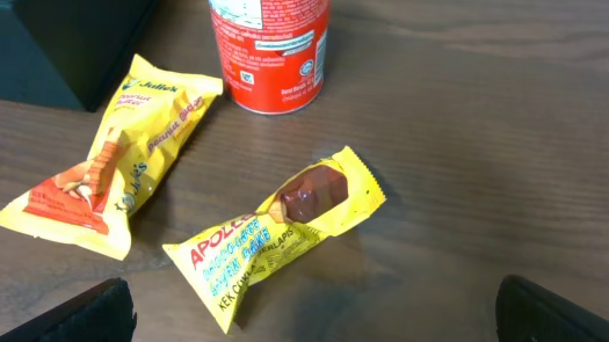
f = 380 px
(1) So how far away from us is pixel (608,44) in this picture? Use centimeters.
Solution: Approximately 29.3 centimeters.
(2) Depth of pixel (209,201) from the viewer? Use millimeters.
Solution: Close to 210 millimeters.
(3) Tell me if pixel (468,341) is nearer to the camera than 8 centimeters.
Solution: No.
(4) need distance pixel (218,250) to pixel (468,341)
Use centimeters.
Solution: Roughly 12.6 centimeters.
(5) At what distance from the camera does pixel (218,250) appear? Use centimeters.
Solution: 16.8 centimeters or so.
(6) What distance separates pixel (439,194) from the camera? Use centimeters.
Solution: Looks like 21.9 centimeters.
